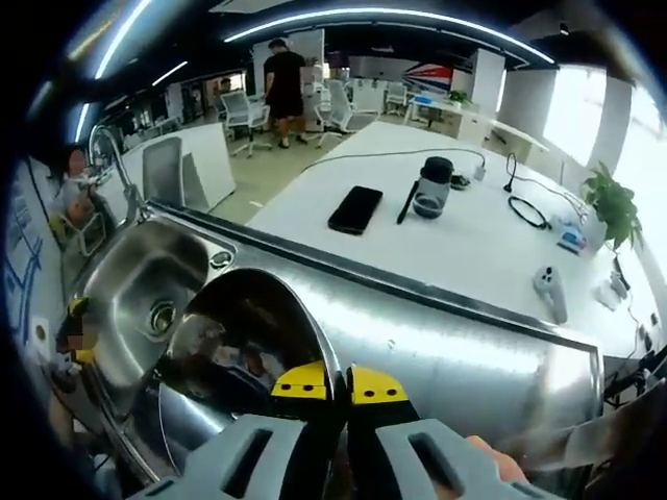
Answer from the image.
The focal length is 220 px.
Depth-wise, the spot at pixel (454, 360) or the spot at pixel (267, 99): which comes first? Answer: The spot at pixel (454, 360)
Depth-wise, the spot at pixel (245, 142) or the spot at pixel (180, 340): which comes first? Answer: The spot at pixel (180, 340)
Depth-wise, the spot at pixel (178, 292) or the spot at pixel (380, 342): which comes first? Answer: The spot at pixel (380, 342)
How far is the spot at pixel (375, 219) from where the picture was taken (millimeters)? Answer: 451 mm
